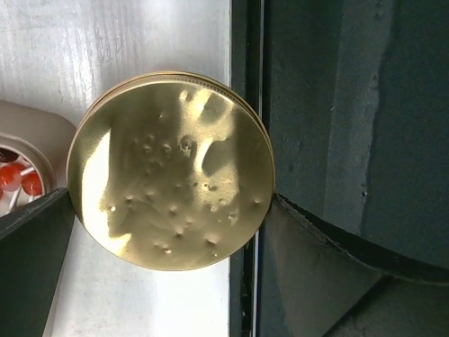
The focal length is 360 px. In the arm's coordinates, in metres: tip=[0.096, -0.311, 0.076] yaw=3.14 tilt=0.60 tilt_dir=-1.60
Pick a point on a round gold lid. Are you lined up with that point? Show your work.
Round gold lid: at (171, 168)
Spot straight below the gripper: (169, 199)
Offset right in the picture ≈ 0.002 m
Offset up in the picture ≈ 0.017 m
Picture right, in the arm's axes = (cos(yaw), sin(yaw)) = (cos(3.14), sin(3.14)) = (-1.000, 0.002)
Picture up, in the arm's axes = (-sin(yaw), cos(yaw)) = (-0.002, -1.000)
Move = offset right · picture right + offset up · picture up = 0.002 · (-1.000, 0.002) + 0.017 · (-0.002, -1.000) = (-0.002, -0.017) m
Target = tip + move = (0.096, -0.311) + (-0.002, -0.017) = (0.094, -0.328) m
Length of the move = √((-0.002)² + (-0.017)²) = 0.017 m
Lined up (within 0.02 m)? 0.017 < 0.02, so yes
